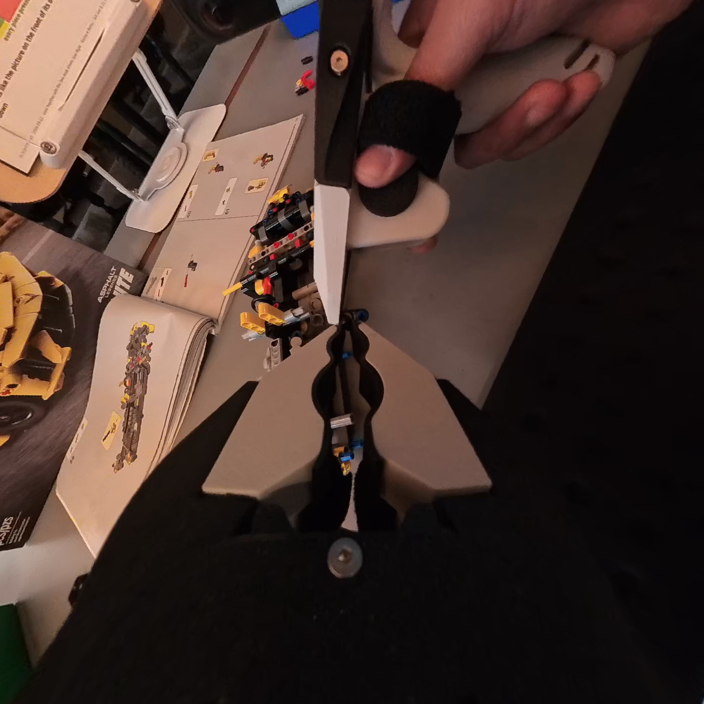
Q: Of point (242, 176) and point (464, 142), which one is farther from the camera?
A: point (242, 176)
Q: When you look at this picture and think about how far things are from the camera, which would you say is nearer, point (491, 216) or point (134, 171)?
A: point (491, 216)
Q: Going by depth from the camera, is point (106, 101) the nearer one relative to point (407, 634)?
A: nope
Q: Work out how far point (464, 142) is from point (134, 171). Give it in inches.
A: 80.2
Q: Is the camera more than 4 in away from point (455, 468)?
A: nope
